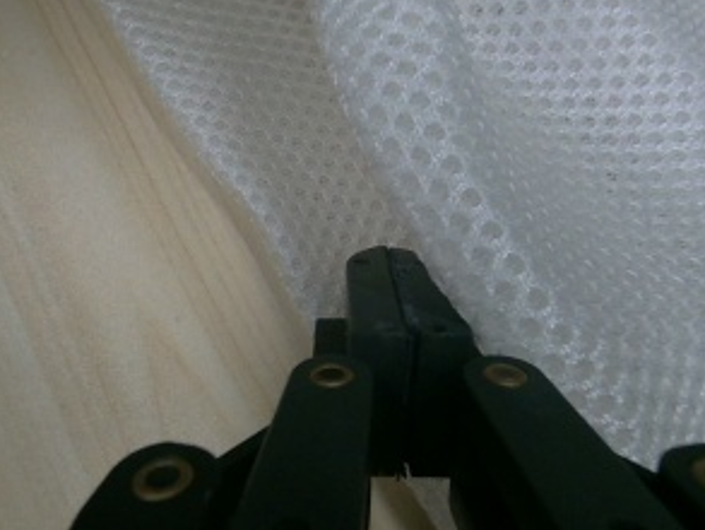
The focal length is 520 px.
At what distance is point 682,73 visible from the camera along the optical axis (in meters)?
0.111

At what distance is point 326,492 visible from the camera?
48 mm

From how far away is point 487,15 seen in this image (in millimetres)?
108

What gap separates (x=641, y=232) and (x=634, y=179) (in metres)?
0.011

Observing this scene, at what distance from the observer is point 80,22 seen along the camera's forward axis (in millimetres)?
118

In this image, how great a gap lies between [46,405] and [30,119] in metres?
0.062

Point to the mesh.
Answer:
[578,126]

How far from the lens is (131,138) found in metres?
0.115

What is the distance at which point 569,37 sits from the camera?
0.108 metres

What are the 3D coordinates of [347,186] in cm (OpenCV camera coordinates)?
(-0.1, -1.5, 10.0)

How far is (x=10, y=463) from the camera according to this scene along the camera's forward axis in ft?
0.331

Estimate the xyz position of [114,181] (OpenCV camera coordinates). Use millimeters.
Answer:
(-52, -18, 113)

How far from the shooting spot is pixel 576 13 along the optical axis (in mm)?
109

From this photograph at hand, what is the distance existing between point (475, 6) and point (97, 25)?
85 mm
